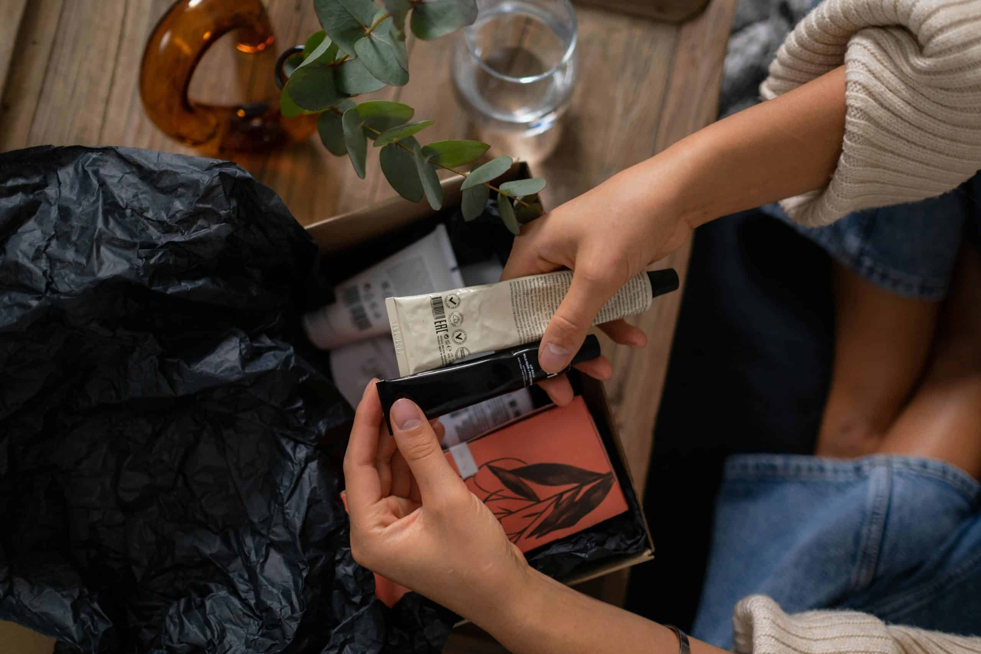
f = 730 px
The width of the red box with leaf illustration near 545,477 is 9.0 centimetres.
By real-world size, the winner out of the cream cosmetic tube near 498,316 and the black cosmetic tube near 473,379 is the cream cosmetic tube.
In reality, the black cosmetic tube near 473,379 is 2.1 centimetres wide.
Measured along its longest side, the cardboard box near 587,386 is about 26.2 centimetres.
The distance between the lens and the cardboard box near 587,386 is 42.8 centimetres.
The camera's distance to the red box with leaf illustration near 545,477 comes out to 41.3 centimetres.
